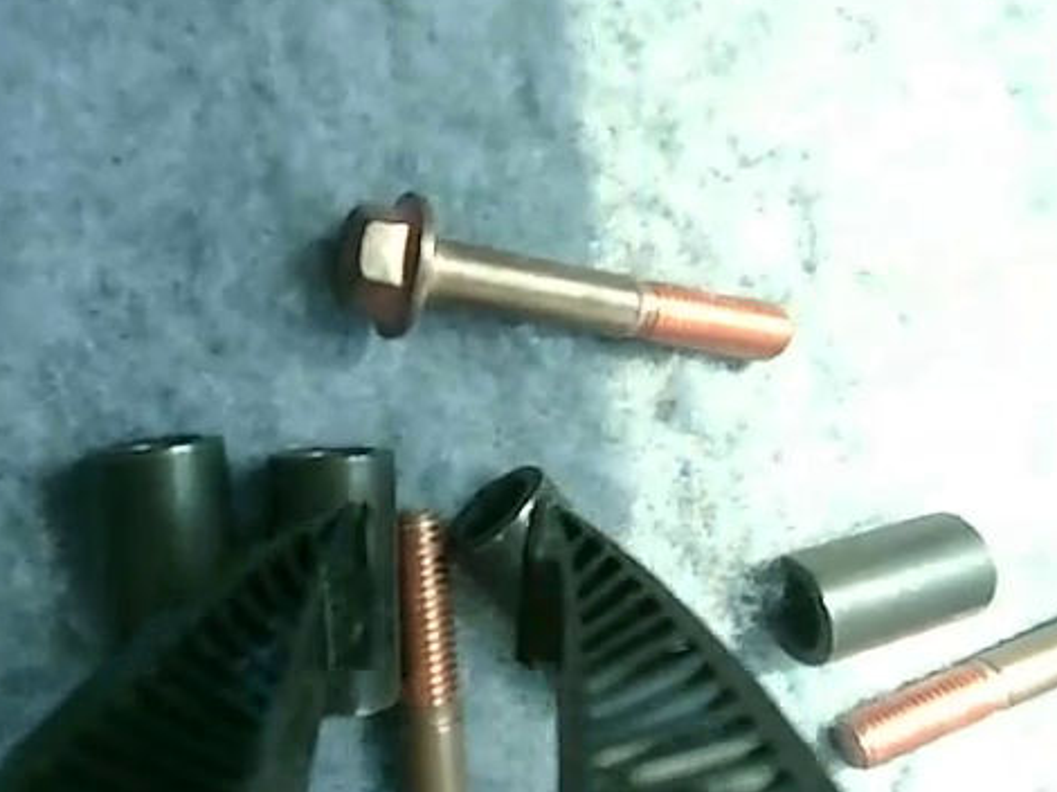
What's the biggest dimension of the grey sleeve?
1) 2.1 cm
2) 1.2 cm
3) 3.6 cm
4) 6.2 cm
3

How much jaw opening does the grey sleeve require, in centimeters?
1.7 cm

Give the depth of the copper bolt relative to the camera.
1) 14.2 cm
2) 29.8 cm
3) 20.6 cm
1

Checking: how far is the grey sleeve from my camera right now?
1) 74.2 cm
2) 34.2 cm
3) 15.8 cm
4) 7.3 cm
3

